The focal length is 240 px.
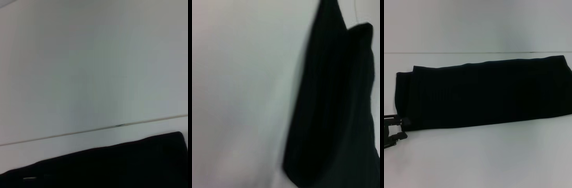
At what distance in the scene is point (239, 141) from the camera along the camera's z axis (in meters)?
0.155

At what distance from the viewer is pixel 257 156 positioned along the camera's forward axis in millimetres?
174

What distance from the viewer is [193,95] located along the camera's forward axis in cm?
12.1

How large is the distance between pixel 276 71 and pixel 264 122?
41 millimetres

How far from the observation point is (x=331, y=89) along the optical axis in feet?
0.898

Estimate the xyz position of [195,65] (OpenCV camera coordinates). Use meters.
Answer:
(-0.046, -0.015, 0.121)

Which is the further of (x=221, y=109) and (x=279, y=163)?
(x=279, y=163)

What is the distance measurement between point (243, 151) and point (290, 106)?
6.9cm

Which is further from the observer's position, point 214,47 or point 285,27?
point 285,27

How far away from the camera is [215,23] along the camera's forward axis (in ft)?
0.427

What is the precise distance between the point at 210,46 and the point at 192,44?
0.45 inches

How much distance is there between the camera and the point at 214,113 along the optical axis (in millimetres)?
135

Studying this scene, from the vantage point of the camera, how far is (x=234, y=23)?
5.64 inches

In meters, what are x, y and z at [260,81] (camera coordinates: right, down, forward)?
(-0.018, -0.009, 0.169)

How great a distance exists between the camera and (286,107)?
0.206 m

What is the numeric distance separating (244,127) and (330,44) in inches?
6.62

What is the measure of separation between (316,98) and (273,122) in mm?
84

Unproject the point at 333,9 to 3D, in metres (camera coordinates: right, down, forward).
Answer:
(0.055, -0.098, 0.283)

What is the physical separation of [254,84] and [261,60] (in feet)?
0.060

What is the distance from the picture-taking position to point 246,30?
0.153 meters

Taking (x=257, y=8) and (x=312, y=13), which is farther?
(x=312, y=13)
